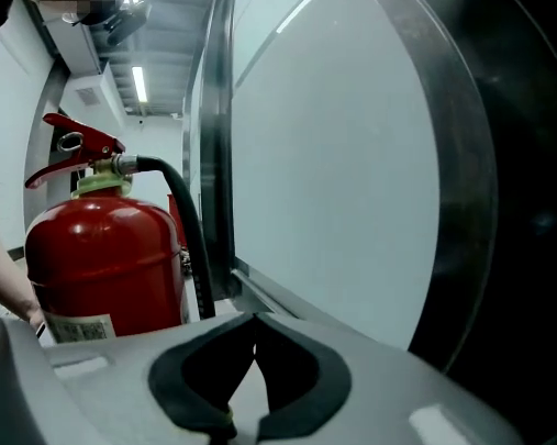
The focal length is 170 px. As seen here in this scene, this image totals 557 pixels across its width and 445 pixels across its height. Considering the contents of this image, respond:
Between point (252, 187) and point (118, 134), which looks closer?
point (252, 187)

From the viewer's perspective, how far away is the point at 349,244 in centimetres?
21.7

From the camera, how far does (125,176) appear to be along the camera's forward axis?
3.94 inches

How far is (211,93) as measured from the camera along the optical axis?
616 mm

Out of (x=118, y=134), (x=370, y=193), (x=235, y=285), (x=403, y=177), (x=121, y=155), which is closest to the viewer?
(x=121, y=155)

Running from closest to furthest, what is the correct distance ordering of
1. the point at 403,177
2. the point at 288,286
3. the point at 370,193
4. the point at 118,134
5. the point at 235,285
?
the point at 403,177 < the point at 370,193 < the point at 288,286 < the point at 235,285 < the point at 118,134

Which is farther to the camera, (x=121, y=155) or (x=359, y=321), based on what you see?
(x=359, y=321)

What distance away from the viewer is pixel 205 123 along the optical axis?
625 millimetres

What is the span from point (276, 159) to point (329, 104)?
0.510 ft

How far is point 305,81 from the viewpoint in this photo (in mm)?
250

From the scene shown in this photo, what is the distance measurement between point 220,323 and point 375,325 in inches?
7.99

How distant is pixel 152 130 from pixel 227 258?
15.913ft

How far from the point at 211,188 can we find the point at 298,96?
514 millimetres

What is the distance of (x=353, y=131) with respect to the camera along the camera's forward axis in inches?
7.81

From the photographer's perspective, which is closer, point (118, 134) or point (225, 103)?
point (225, 103)

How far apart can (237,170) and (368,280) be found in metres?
0.484

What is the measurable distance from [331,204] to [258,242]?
0.244 metres

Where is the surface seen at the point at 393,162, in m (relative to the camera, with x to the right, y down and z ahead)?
(0.128, -0.067, 0.163)

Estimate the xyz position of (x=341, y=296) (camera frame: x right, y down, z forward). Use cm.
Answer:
(9.4, 10.7, 22.8)

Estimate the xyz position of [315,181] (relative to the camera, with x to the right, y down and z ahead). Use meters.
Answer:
(0.060, -0.064, 0.261)

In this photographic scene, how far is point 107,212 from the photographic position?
70 mm

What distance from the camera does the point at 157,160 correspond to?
107 mm

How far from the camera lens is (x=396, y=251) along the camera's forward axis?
0.548ft
